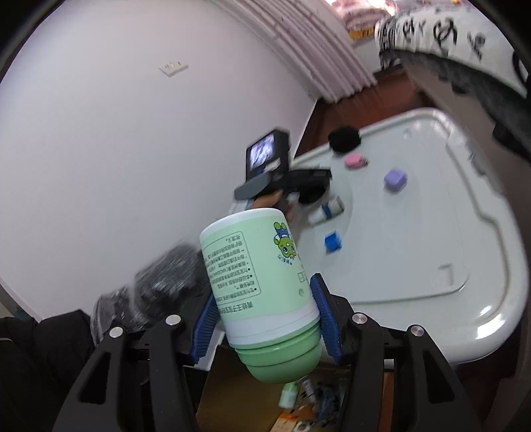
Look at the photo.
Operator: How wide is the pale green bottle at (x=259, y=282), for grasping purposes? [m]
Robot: Around 0.045 meters, I'd say.
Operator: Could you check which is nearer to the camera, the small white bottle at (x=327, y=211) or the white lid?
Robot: The white lid is nearer the lens.
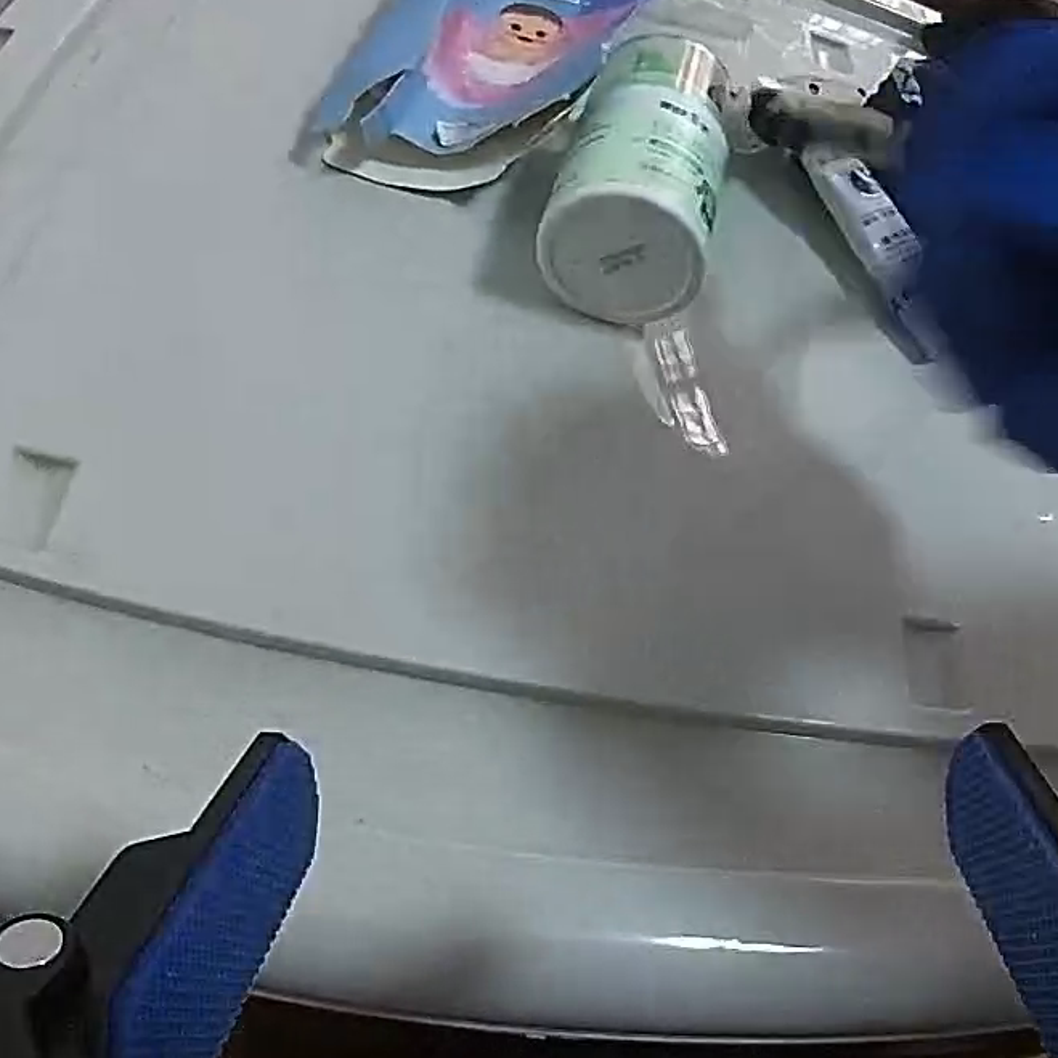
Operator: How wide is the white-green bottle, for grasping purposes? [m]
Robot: Around 0.045 meters, I'd say.
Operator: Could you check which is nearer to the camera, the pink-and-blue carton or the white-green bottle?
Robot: The white-green bottle is nearer the lens.
